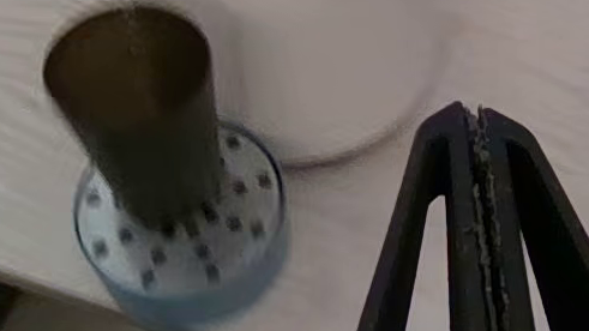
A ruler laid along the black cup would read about 0.11 m.
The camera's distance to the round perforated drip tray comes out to 0.42 m.
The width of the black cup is 0.07 m.
